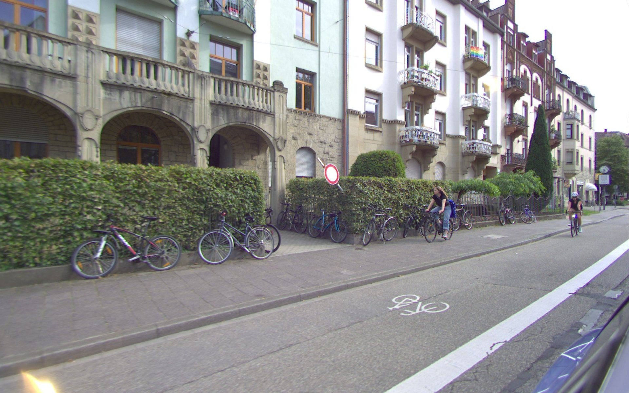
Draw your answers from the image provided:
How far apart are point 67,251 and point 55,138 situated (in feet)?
19.6

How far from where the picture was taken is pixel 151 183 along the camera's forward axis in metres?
6.10

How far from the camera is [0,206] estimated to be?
4840 mm

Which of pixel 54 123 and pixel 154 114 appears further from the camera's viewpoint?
pixel 154 114

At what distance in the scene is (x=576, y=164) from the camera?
4166cm

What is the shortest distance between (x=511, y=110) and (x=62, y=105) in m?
35.5

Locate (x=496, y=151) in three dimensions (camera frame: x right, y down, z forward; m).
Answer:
(16.26, -3.45, 28.48)

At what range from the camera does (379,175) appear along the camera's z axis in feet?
39.4

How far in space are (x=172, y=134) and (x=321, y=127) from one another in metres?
7.45

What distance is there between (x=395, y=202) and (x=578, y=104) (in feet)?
163

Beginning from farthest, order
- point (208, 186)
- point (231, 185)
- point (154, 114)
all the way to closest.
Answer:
1. point (154, 114)
2. point (231, 185)
3. point (208, 186)

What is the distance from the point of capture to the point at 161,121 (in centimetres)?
1129

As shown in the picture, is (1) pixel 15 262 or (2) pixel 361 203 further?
(2) pixel 361 203

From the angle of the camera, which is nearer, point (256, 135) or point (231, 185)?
point (231, 185)

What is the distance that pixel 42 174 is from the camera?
5269 millimetres

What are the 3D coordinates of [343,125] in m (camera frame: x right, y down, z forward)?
(1.80, -3.44, 17.38)

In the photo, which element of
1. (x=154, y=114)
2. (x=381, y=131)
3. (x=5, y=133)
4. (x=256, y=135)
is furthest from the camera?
(x=381, y=131)

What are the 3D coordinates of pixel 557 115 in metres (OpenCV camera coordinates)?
(29.47, -8.92, 38.80)

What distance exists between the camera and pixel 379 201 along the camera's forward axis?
1018cm

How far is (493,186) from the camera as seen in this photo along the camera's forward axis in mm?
17871

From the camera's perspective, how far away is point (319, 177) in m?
10.9

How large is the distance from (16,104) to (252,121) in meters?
6.66

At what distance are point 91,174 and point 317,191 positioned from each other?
21.7 ft
